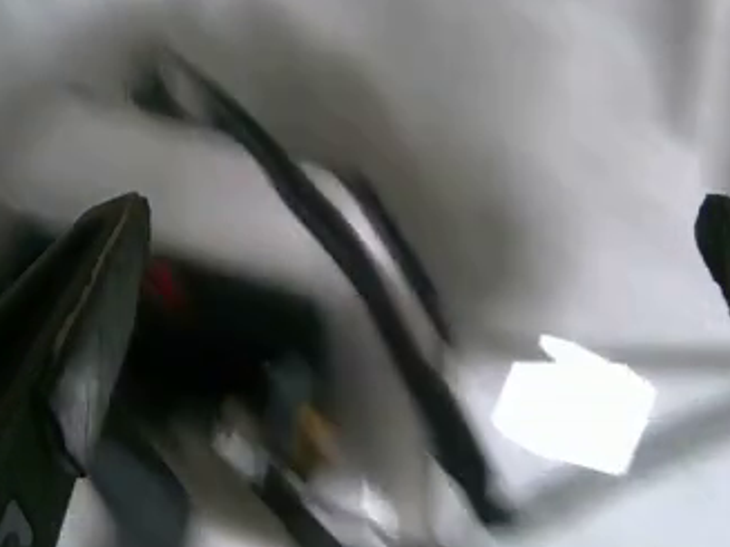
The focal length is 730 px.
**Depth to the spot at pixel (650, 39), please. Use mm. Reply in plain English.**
Relative to the camera, the spot at pixel (650, 39) sits at a depth of 697 millimetres.

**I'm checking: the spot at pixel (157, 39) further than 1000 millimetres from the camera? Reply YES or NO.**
NO

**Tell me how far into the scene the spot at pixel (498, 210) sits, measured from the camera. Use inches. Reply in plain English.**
The spot at pixel (498, 210) appears at a camera distance of 29.5 inches.

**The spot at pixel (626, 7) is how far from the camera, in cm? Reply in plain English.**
The z-distance from the camera to the spot at pixel (626, 7) is 69.6 centimetres.

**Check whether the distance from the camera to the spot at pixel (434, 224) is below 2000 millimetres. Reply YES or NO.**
YES

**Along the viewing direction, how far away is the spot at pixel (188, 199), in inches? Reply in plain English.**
From where the picture was taken, the spot at pixel (188, 199) is about 21.2 inches away.

